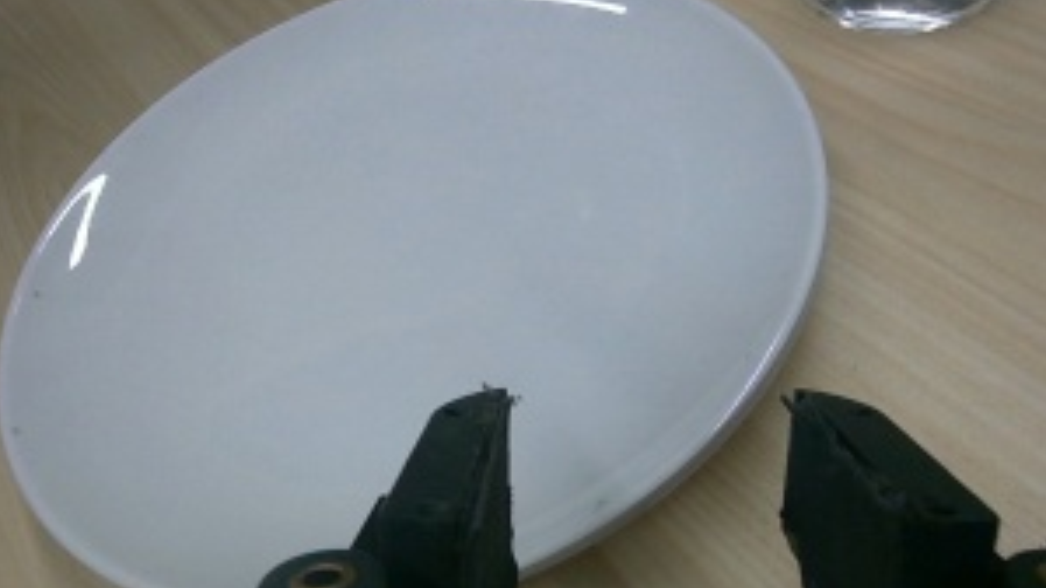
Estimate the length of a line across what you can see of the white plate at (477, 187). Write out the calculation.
Real span: about 19.3 cm
Edges: (0, 351), (822, 218)
Span in pixels = sqrt((822 - 0)^2 + (351 - 218)^2) = 833 px
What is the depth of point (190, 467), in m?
0.171
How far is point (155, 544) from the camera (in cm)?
15.0
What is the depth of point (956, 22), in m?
0.215
